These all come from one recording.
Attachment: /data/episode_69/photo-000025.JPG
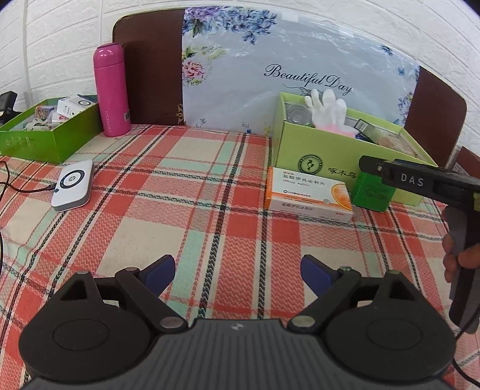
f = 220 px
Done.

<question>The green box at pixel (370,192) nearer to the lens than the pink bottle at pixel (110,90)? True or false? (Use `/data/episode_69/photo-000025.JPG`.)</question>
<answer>true</answer>
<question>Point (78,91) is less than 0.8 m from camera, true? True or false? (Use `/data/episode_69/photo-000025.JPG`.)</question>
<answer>true</answer>
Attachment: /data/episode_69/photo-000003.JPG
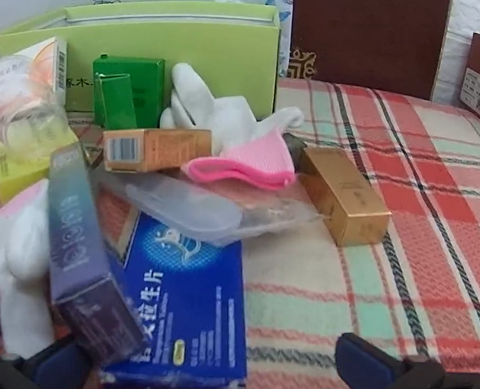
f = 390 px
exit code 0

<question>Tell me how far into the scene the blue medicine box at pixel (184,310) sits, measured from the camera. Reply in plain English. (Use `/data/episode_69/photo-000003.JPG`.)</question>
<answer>Looks like 0.155 m.</answer>
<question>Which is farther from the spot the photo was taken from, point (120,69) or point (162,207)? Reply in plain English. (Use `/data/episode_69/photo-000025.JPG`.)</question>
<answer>Point (120,69) is the farther one.</answer>
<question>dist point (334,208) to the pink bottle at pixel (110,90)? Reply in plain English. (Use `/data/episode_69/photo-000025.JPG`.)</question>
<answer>My estimate is 0.430 m.</answer>
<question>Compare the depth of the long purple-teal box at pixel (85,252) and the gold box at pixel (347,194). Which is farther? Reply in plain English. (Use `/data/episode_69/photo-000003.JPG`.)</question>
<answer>The farther one is the gold box.</answer>
